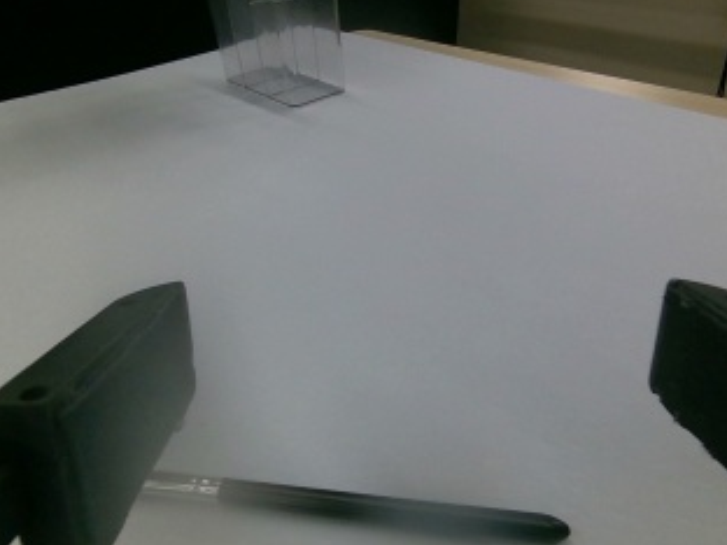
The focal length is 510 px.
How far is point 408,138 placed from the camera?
365mm

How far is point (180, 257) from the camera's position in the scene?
10.70 inches

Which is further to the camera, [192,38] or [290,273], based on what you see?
[192,38]

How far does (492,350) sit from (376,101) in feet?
0.962

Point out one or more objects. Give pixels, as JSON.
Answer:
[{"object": "clear box", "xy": [280, 45]}]

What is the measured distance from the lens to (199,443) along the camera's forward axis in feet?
0.589

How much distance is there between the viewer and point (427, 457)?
16.5 centimetres

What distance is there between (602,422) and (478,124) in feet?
0.857

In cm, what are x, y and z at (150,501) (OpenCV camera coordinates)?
(-6.8, 7.3, 16.3)

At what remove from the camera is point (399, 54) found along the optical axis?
0.532 meters

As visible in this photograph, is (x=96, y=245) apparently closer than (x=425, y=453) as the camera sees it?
No

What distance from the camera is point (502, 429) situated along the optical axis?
170 mm

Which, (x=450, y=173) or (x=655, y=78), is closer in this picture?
(x=450, y=173)

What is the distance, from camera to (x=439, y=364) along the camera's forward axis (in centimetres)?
19.6

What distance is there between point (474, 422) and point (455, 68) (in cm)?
39.7

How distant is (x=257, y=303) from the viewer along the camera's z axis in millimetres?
236

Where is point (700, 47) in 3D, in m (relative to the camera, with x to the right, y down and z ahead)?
(0.847, -0.566, 1.238)

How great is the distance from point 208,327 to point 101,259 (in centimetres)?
9.4
